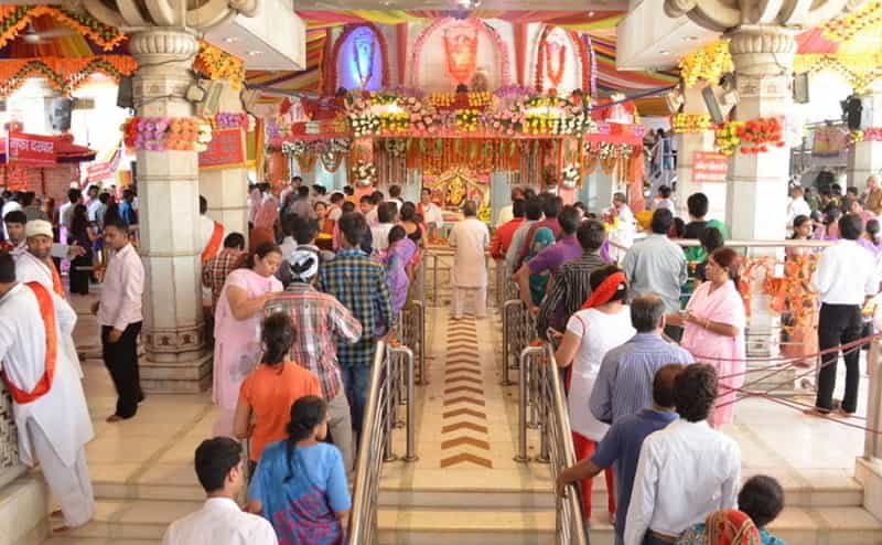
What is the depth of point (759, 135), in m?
7.211
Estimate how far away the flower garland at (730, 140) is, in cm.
735.9
